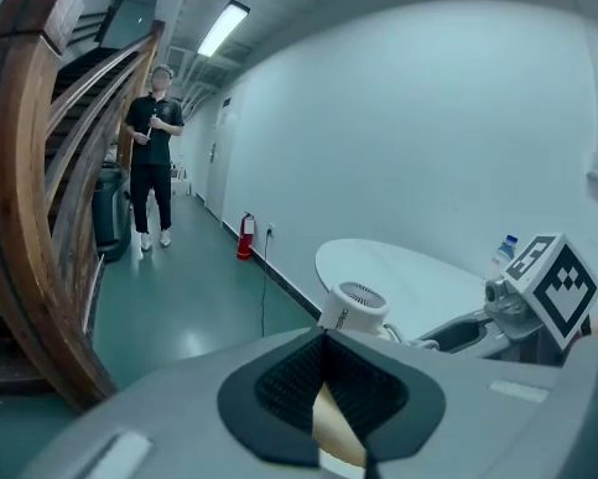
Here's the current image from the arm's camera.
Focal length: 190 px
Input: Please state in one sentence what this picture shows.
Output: The picture shows an indoor corridor with a person standing in the background, a white table with items on it, and the dark jaws of a gripper in the foreground.
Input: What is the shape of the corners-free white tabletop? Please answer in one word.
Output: Round
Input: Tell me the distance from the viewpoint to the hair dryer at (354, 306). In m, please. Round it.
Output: 0.2 m
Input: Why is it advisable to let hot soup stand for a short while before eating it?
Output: Letting it stand allows it to cool so that it does not burn the mouth.
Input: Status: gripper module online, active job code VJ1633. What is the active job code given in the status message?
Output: The code is VJ1633.
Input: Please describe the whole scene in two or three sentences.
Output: The view is of an indoor corridor with a green floor, pale walls and a wooden staircase on the left, where a person in dark clothing is standing. A red fire extinguisher stands near the wall, and a white table on the right is close to a hair dryer and a block bearing black-and-white markers. The jaws of a gripper occupy the bottom of the view.
